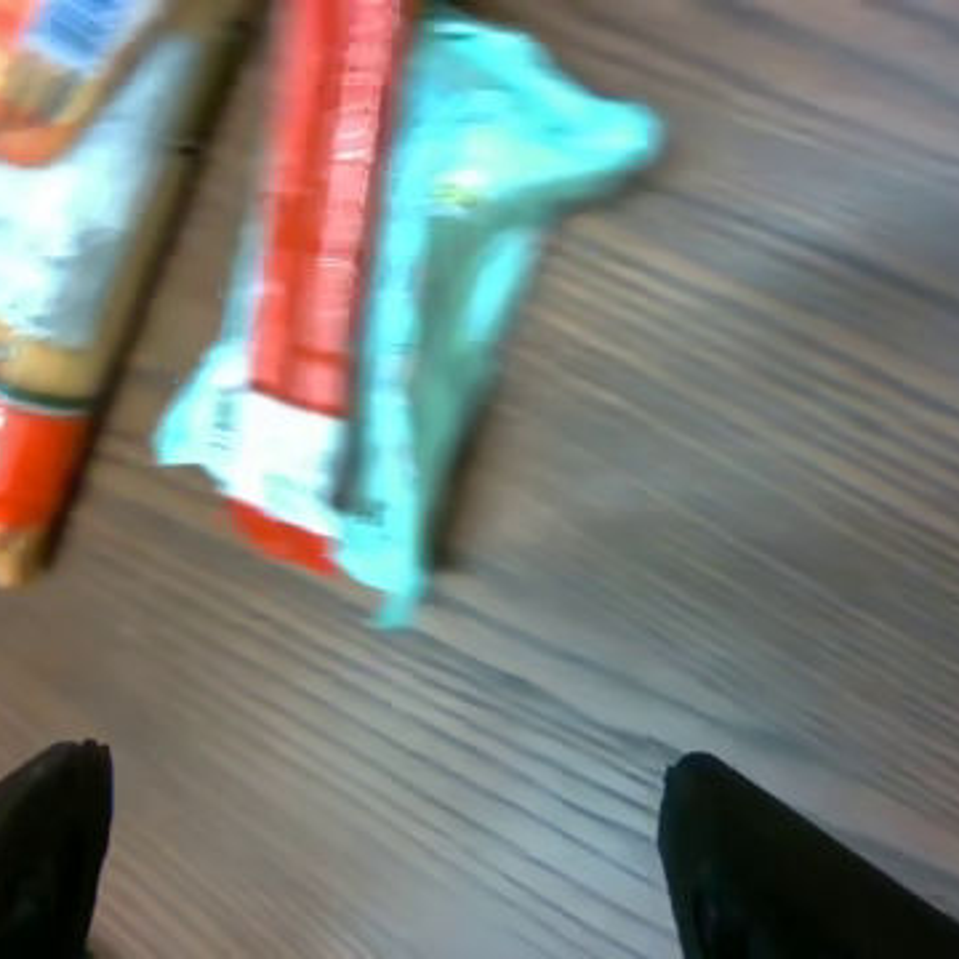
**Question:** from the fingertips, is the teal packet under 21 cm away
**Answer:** Yes.

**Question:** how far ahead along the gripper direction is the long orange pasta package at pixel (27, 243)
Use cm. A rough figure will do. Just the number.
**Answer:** 14

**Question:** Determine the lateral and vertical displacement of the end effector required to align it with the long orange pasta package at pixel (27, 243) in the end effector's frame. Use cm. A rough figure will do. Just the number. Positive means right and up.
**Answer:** -9, 4

